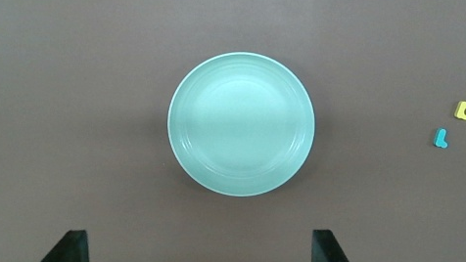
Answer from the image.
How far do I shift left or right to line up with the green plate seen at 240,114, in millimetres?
Roughly 31 millimetres right.
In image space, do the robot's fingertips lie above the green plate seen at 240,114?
No.
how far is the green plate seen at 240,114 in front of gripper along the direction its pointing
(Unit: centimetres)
It's 36.6 centimetres.
